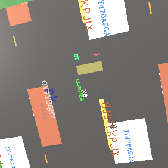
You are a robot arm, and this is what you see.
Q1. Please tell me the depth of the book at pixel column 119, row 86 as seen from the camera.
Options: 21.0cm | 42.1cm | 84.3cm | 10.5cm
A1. 21.0cm

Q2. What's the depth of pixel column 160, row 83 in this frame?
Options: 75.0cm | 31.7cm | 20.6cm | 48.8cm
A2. 20.6cm

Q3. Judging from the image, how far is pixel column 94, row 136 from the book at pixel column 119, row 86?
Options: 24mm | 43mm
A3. 43mm

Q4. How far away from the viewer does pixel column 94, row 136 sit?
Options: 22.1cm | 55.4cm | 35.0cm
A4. 22.1cm

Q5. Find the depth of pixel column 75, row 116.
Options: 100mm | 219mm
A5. 219mm

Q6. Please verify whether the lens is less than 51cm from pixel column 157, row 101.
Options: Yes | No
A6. Yes

